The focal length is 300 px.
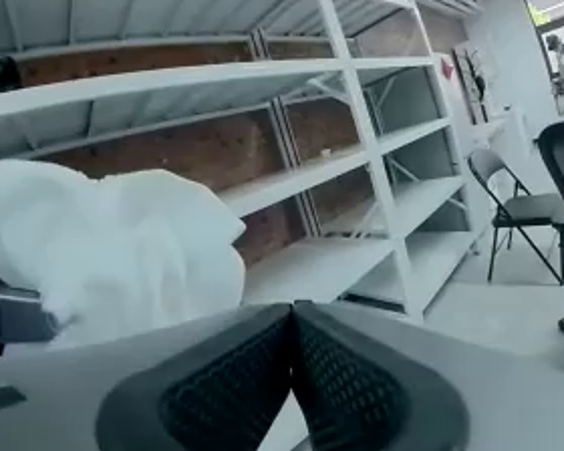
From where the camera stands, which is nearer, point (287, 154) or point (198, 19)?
point (198, 19)

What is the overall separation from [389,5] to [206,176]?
150.0 cm

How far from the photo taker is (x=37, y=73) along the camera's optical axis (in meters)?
0.984

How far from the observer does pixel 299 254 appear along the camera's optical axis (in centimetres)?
158.3

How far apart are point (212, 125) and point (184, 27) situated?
51.6cm

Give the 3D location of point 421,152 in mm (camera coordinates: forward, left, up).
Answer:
(2096, -1050, 519)

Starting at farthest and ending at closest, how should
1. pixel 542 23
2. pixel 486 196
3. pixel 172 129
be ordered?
pixel 542 23 > pixel 486 196 > pixel 172 129

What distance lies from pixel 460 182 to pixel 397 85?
84.8 centimetres

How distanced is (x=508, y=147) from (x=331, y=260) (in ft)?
10.844

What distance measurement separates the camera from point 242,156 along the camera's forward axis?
5.274 ft

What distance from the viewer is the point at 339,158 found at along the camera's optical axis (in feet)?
3.927

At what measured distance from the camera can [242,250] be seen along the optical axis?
5.388 feet

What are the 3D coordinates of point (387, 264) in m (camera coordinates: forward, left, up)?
(1.932, -0.673, -0.267)

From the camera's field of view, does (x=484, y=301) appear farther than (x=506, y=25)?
No

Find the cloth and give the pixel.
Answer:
(99, 242)

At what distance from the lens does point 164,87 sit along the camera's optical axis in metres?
0.742

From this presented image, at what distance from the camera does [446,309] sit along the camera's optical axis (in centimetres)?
162.2

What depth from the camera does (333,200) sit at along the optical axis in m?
2.025
